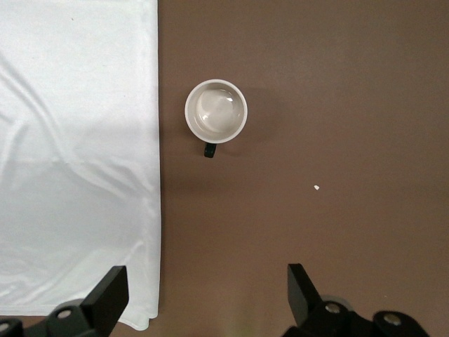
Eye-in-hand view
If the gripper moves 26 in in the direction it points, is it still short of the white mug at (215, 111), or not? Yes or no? no
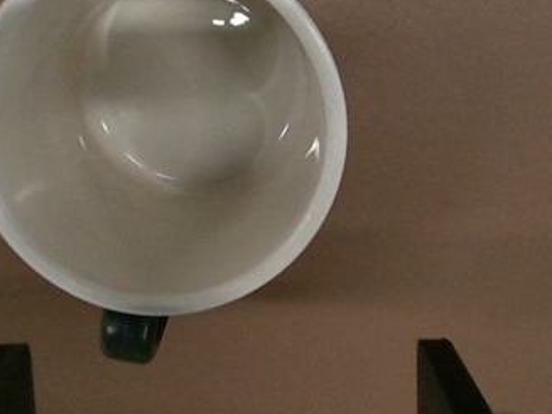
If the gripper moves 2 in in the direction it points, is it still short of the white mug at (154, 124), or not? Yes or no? yes
